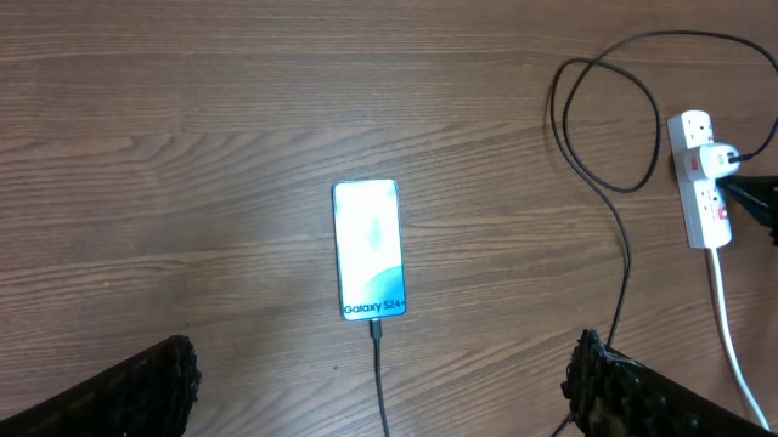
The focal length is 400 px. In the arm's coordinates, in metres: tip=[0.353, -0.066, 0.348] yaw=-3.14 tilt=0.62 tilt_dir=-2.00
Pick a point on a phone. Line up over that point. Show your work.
Phone: at (366, 199)
Where the gripper would land: (294, 280)
Gap right in the image ~ 0.077 m
Gap up in the image ~ 0.092 m
Image right, in the arm's axes = (cos(yaw), sin(yaw)) = (cos(-3.14), sin(-3.14)) = (-1.000, -0.002)
Image up, in the arm's axes = (-sin(yaw), cos(yaw)) = (0.002, -1.000)
Move = gap right * image right + gap up * image up = 0.077 * (-1.000, -0.002) + 0.092 * (0.002, -1.000) = (-0.077, -0.092) m
Target = tip + move = (0.353, -0.066) + (-0.077, -0.092) = (0.276, -0.158) m
Distance to move = sqrt((-0.077)**2 + (-0.092)**2) = 0.120 m
Lined up before moving (within 0.02 m)? 0.120 >= 0.02, so no
